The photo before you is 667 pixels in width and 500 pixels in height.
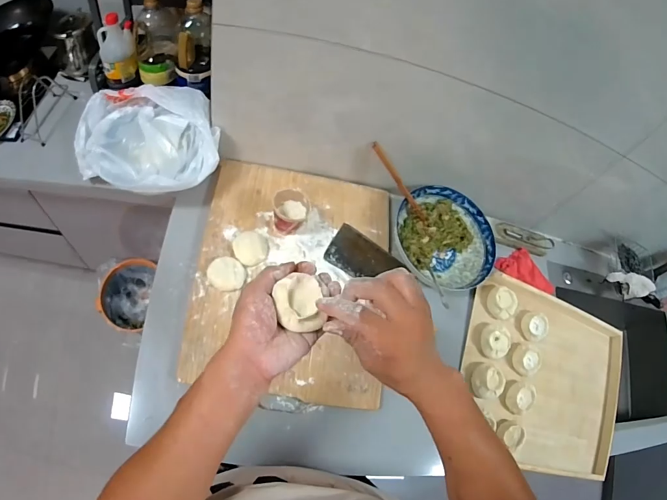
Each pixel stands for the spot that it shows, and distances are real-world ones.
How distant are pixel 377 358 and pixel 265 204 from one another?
1.630ft

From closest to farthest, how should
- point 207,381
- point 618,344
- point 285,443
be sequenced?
point 207,381 → point 285,443 → point 618,344

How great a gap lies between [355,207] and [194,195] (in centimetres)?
33.2

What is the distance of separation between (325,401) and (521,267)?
564 mm

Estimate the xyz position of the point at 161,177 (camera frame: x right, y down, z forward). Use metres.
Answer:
(-0.307, -0.134, 0.663)

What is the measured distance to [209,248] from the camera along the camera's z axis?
714 millimetres

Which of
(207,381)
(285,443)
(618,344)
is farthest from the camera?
(618,344)

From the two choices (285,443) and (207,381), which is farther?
(285,443)

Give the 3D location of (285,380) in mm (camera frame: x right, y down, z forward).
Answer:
(-81, 222, 652)

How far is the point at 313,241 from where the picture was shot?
30.30 inches

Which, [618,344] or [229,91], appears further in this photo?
[618,344]

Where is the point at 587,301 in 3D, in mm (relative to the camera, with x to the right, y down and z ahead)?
(1045, 191, 1386)

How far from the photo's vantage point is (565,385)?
31.71 inches

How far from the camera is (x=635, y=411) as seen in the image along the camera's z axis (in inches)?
41.69

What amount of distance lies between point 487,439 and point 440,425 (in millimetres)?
60

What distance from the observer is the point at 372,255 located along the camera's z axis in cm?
79.4

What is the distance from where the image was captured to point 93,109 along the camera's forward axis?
71.0cm

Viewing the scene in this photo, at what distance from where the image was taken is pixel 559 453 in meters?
0.73

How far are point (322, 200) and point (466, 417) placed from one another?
0.55m

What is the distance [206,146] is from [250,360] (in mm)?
477

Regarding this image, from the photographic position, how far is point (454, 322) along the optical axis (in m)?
0.79

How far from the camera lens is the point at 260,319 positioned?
1.258 ft
